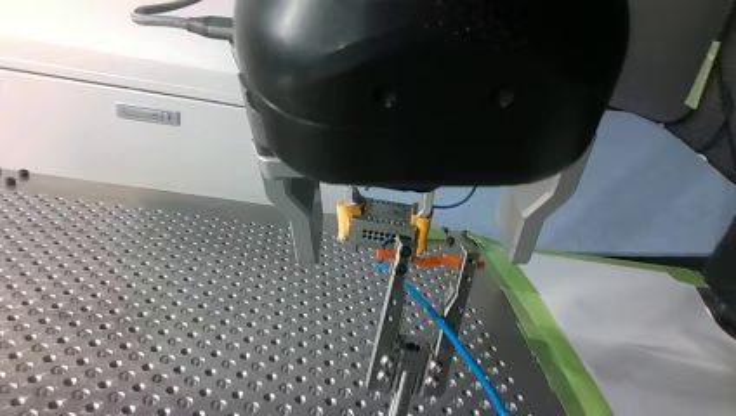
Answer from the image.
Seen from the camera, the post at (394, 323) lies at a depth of 0.196 metres.
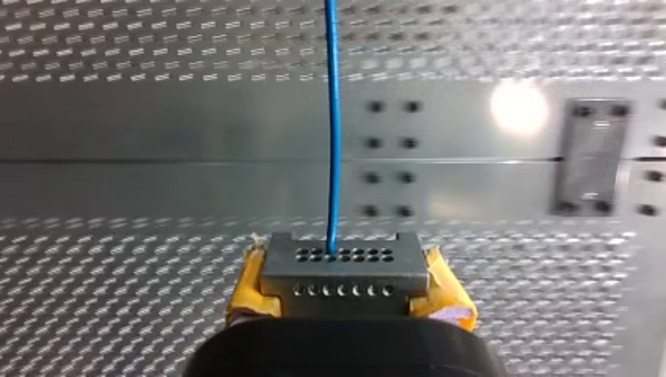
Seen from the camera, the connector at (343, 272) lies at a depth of 0.117 metres.
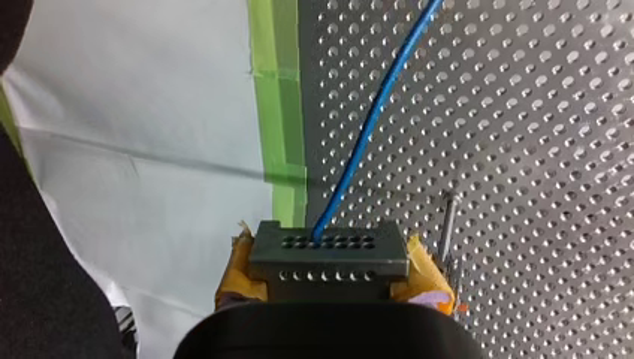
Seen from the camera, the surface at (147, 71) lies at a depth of 0.500 metres.
